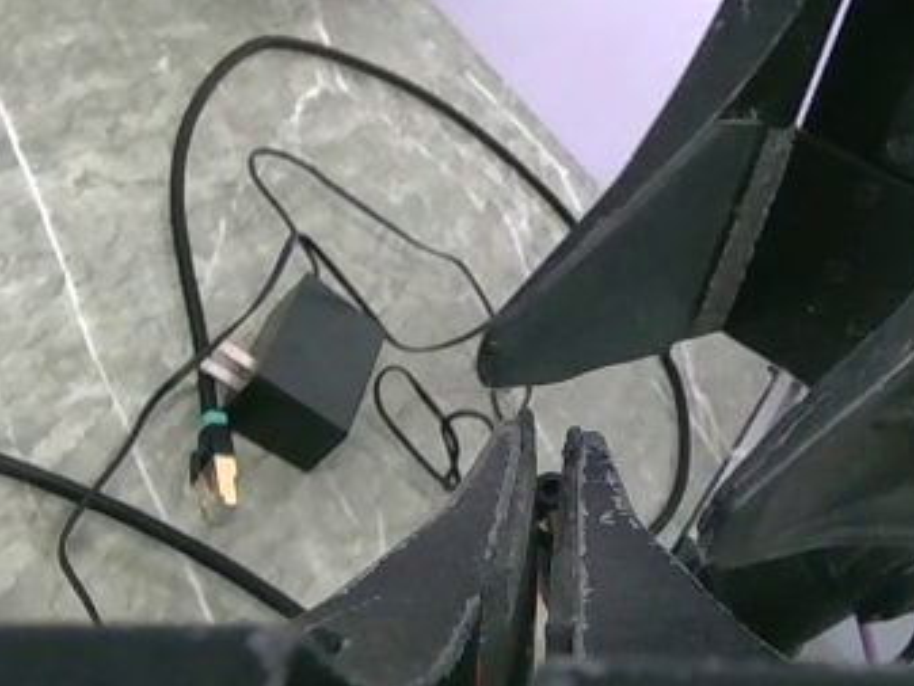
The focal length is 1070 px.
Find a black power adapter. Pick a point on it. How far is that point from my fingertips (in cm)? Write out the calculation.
Where the fingertips would meet: at (558, 450), depth ≈ 14.9 cm
Black power adapter: at (299, 383), depth ≈ 41.1 cm
Forward = object depth − fingertip depth = 41.1 − 14.9 = 26.2 cm
Right of the fingertips ≈ -11.1 cm
Down from the fingertips ≈ 0.5 cm
Total distance = √(forward² + right² + down²) = √(26.2² + (-11.1)² + 0.5²) = 28.5 cm
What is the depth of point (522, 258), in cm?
64.4
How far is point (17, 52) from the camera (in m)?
0.46
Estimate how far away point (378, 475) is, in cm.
45.1
